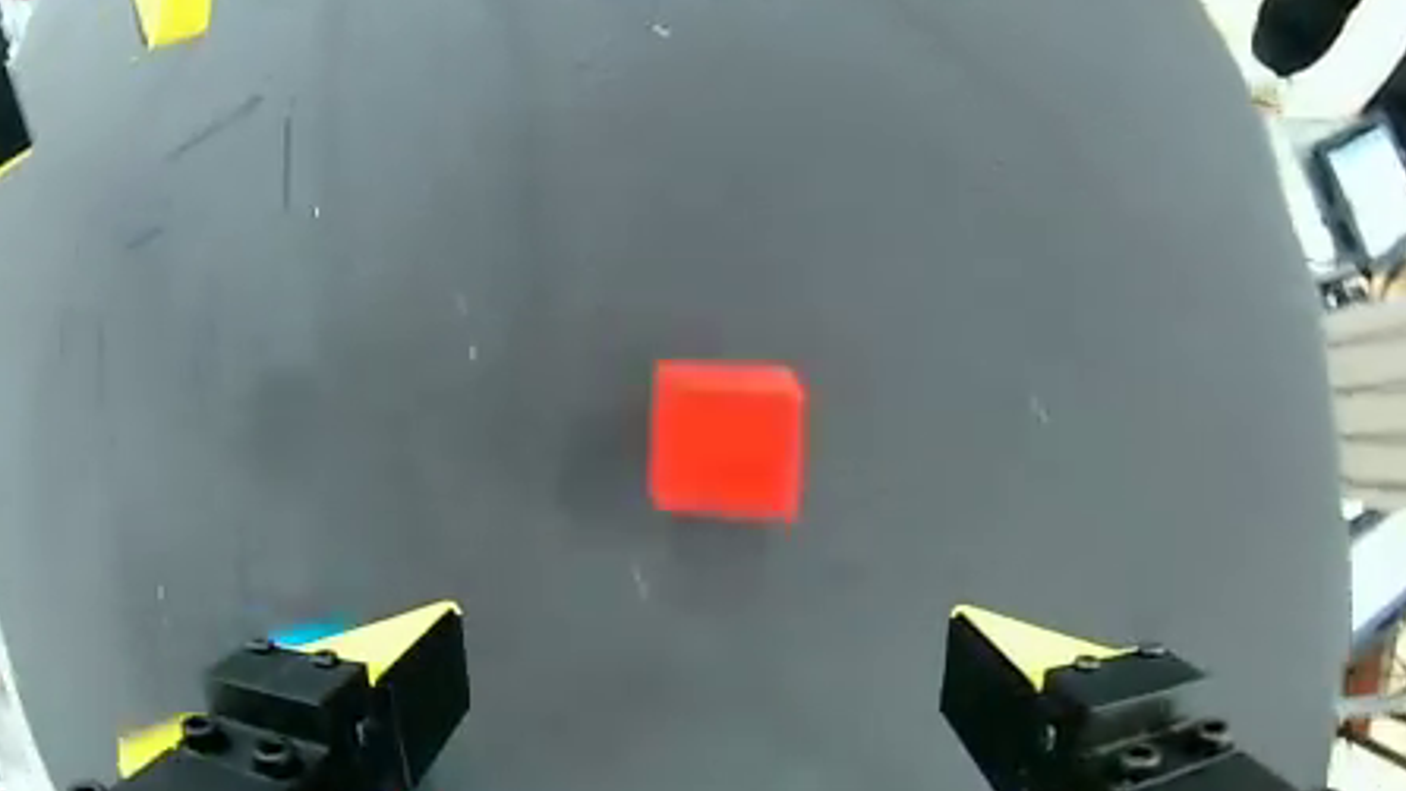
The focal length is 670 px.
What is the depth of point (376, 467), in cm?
18.4
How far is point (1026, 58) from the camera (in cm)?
17.1
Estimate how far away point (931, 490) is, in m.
0.167
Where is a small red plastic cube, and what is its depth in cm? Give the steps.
Position in the image: (723, 420)
Edges: (650, 437), (801, 445)
Size in the image = sqrt((801 - 650)**2 + (445 - 437)**2) = 151 px
Actual size ~ 3.3 cm
Distance = focal length * actual size / size in the image = 670 * 3.3 / 151 = 14.6 cm
